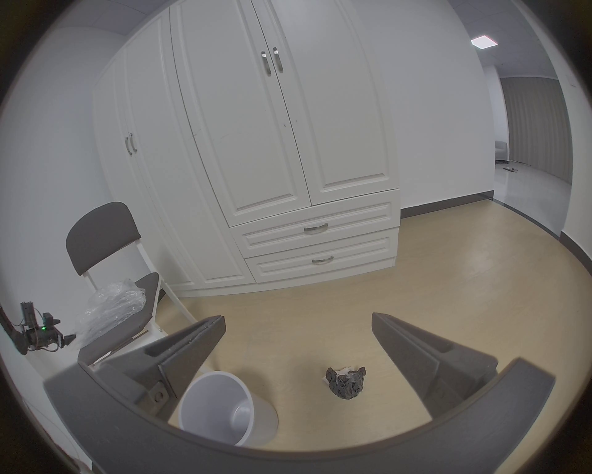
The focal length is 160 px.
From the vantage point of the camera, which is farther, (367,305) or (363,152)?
(367,305)

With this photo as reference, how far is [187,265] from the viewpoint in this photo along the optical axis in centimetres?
86.6

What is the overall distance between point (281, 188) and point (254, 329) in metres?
0.67

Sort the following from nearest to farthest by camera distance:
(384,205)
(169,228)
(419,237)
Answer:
(384,205) < (169,228) < (419,237)

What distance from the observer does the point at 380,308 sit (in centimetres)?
63.1

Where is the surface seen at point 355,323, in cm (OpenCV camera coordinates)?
(24.9, 36.3, 60.7)

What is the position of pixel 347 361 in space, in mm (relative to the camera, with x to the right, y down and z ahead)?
(186, 447, 477)

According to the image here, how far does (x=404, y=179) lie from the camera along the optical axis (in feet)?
3.55

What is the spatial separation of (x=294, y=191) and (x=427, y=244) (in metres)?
0.93

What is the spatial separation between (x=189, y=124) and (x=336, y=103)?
1.962 ft

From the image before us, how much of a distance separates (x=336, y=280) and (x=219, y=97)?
1.02m

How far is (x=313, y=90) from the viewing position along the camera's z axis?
0.46 m

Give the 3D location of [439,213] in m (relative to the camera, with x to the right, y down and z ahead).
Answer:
(1.282, -0.213, 1.134)

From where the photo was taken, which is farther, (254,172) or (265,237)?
(265,237)

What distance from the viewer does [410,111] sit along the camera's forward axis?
830 millimetres

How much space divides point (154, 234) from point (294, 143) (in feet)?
3.08

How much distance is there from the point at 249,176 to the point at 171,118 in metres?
0.47

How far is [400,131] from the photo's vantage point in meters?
0.92

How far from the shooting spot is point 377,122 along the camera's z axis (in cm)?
49.2

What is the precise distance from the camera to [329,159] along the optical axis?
57.7cm

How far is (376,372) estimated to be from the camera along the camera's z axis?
0.41 m

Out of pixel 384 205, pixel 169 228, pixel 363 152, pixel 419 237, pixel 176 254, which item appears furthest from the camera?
pixel 419 237

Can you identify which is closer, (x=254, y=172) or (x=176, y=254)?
(x=254, y=172)
